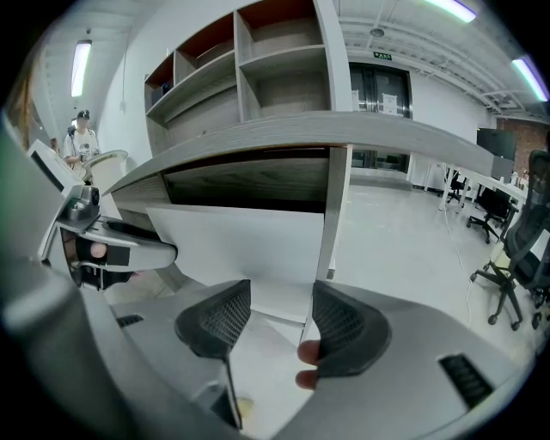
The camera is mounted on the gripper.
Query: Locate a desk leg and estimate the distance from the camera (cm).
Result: <331, 215>, 9.7 centimetres
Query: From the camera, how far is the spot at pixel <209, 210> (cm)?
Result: 9.8
